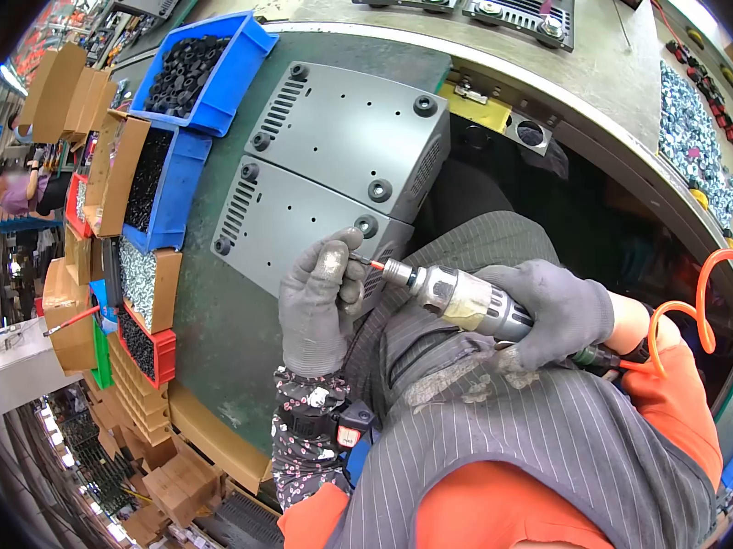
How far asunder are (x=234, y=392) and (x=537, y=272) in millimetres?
479

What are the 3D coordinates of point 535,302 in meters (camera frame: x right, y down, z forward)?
(0.128, 0.020, 0.186)

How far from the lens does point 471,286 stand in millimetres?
201

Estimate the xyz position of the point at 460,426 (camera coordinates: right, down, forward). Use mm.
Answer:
(72, 118, 187)

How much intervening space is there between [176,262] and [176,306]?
0.09 m

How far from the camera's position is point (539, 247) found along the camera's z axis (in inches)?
16.21

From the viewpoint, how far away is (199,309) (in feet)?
1.39

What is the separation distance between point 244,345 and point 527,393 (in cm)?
38.2

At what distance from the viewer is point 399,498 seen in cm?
17.9

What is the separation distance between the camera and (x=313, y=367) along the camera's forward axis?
9.03 inches

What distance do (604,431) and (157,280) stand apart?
0.60 metres

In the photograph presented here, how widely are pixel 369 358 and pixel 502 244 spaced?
290 millimetres

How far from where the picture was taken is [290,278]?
238 millimetres

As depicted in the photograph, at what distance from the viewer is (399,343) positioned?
393 millimetres

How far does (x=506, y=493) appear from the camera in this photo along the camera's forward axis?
13.9cm

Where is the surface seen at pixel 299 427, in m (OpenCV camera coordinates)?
(-0.071, 0.158, 0.256)

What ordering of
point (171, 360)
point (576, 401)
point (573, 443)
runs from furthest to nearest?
point (171, 360), point (576, 401), point (573, 443)

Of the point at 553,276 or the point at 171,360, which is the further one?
the point at 171,360

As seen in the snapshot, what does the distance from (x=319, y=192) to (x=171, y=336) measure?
0.42 metres

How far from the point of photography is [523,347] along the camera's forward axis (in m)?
0.18

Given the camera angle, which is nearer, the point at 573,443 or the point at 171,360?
the point at 573,443

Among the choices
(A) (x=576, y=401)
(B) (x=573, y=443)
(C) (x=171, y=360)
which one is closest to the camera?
(B) (x=573, y=443)
